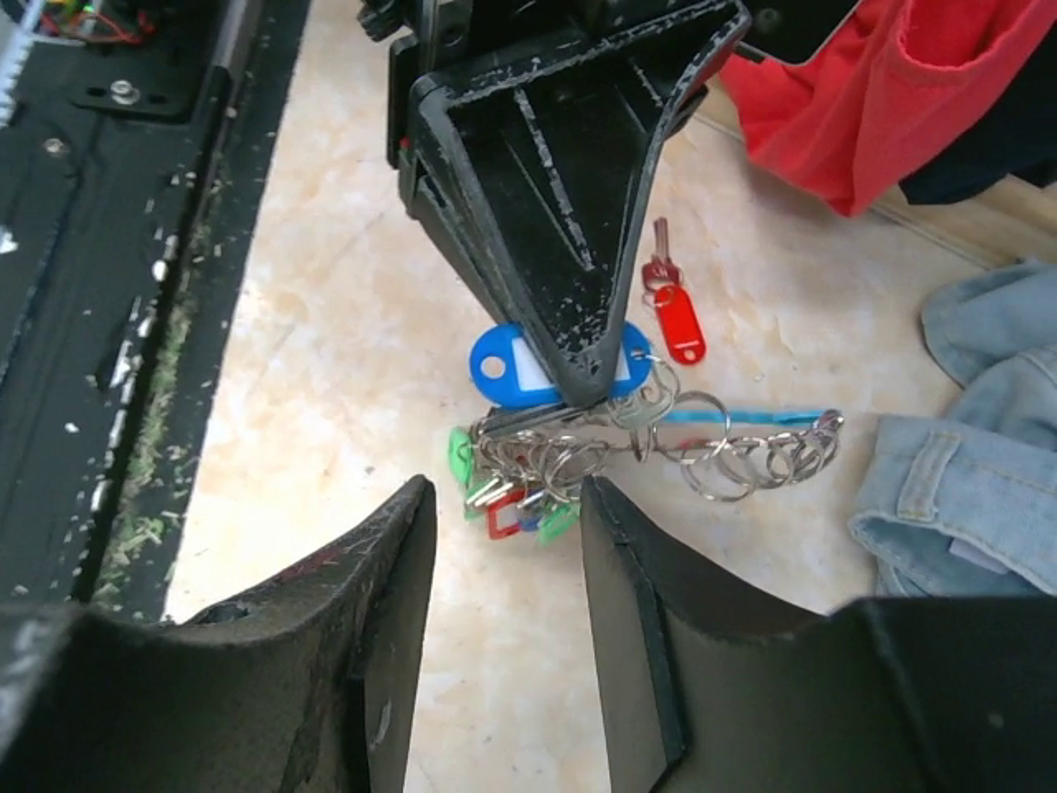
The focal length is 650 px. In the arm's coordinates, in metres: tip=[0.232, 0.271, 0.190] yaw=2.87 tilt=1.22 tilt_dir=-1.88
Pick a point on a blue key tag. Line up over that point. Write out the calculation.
Blue key tag: at (507, 375)
Spot straight below the gripper: (478, 565)
Error right in the picture ≈ -0.001 m
Error up in the picture ≈ 0.029 m
Picture right, in the arm's axes = (cos(yaw), sin(yaw)) = (cos(2.87), sin(2.87)) = (-0.963, 0.268)
Picture up, in the arm's axes = (-sin(yaw), cos(yaw)) = (-0.268, -0.963)
Move = error right * picture right + error up * picture up = -0.001 * (-0.963, 0.268) + 0.029 * (-0.268, -0.963) = (-0.007, -0.028) m
New position = tip + move = (0.232, 0.271) + (-0.007, -0.028) = (0.225, 0.243) m
Distance to move = sqrt((-0.007)^2 + (-0.028)^2) = 0.029 m
Lined up already (within 0.02 m)? 0.029 >= 0.02, so no
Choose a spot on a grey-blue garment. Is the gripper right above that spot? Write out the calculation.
Grey-blue garment: at (966, 478)
Spot straight below the gripper: (478, 565)
Error right in the picture ≈ 0.210 m
Error up in the picture ≈ 0.032 m
Picture right, in the arm's axes = (cos(yaw), sin(yaw)) = (cos(2.87), sin(2.87)) = (-0.963, 0.268)
Picture up, in the arm's axes = (-sin(yaw), cos(yaw)) = (-0.268, -0.963)
Move = error right * picture right + error up * picture up = 0.210 * (-0.963, 0.268) + 0.032 * (-0.268, -0.963) = (-0.211, 0.025) m
New position = tip + move = (0.232, 0.271) + (-0.211, 0.025) = (0.021, 0.296) m
Distance to move = sqrt((-0.211)^2 + 0.025^2) = 0.212 m
Lined up (within 0.02 m)? 0.212 >= 0.02, so no
